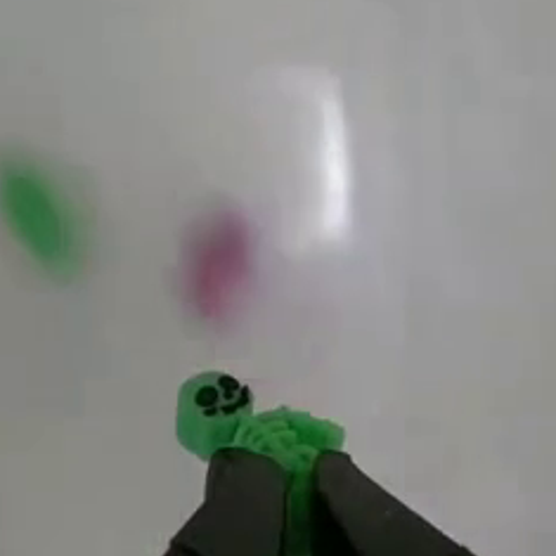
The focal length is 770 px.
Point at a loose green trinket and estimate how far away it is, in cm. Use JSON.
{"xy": [34, 211], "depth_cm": 23.4}
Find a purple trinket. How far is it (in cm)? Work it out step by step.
Pixel: (216, 261)
Opposite edges: (207, 319), (229, 208)
Apparent span = sqrt((229 - 207)^2 + (319 - 208)^2) = 113 px
True span: about 3.6 cm
Distance = focal length * true span / apparent span = 770 * 3.6 / 113 = 24.5 cm
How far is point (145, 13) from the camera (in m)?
0.23
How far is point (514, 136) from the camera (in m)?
0.24
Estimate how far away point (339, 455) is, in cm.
10.5
